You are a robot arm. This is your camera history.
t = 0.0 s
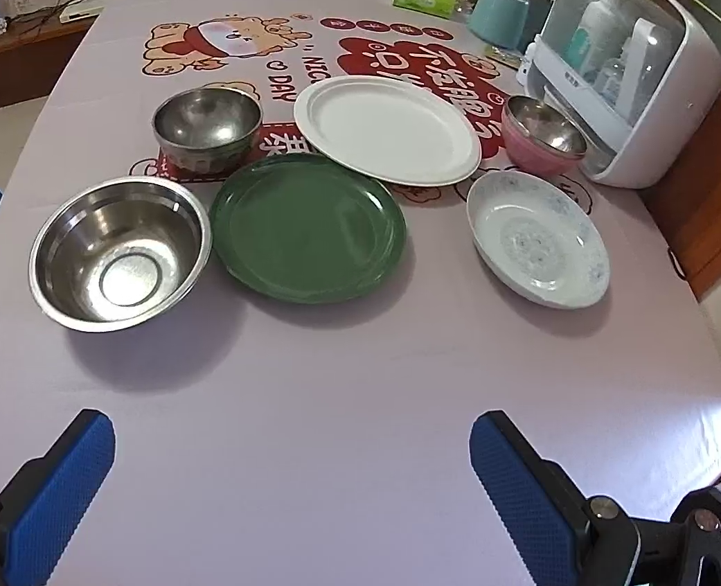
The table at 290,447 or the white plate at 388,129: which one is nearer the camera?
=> the table
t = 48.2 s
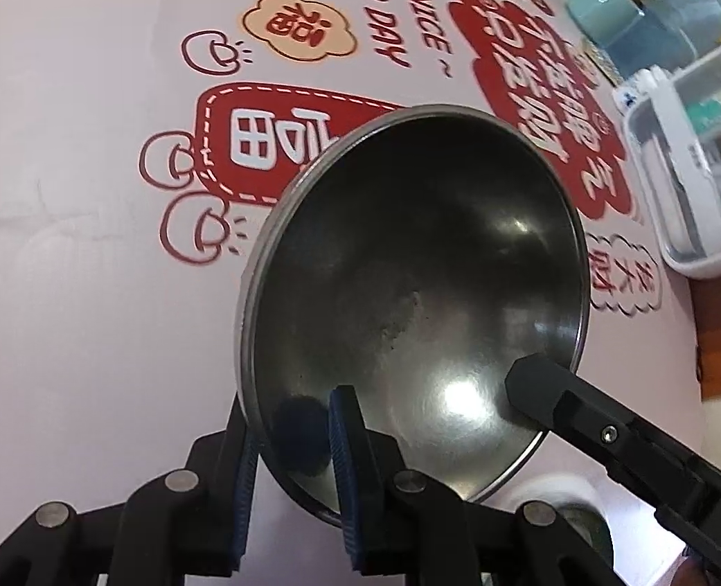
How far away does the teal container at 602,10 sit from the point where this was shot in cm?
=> approximately 52.8 cm
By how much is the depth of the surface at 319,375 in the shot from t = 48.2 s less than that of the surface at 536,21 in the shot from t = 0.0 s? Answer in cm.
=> 58.5 cm
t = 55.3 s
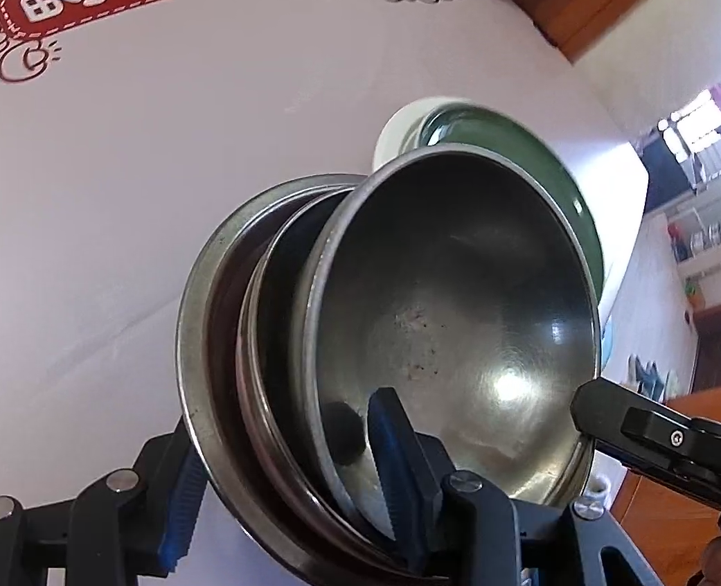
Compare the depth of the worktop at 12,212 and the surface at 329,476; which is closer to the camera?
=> the surface at 329,476
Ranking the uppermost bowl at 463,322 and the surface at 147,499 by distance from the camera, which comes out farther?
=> the uppermost bowl at 463,322
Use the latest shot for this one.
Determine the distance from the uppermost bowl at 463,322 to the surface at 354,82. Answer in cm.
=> approximately 22.9 cm
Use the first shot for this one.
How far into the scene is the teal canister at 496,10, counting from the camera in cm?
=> approximately 70.2 cm
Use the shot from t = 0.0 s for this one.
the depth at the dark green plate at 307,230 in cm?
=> approximately 38.4 cm
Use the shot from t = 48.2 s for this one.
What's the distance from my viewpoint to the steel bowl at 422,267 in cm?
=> approximately 13.6 cm
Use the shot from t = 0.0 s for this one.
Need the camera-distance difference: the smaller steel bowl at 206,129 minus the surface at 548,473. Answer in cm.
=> approximately 31.4 cm
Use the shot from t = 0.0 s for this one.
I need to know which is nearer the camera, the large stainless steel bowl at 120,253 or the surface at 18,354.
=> the surface at 18,354
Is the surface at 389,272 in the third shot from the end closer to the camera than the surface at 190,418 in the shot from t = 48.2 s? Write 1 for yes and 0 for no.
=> 0
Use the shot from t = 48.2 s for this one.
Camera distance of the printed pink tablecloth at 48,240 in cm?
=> approximately 17.6 cm
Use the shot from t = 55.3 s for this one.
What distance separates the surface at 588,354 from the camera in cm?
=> approximately 13.8 cm
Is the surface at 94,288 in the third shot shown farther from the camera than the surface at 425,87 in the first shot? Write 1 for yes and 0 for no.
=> 0
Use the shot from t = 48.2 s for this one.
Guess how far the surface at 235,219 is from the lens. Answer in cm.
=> approximately 22.5 cm
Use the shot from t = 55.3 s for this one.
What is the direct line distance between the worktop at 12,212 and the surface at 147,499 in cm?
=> approximately 18.5 cm
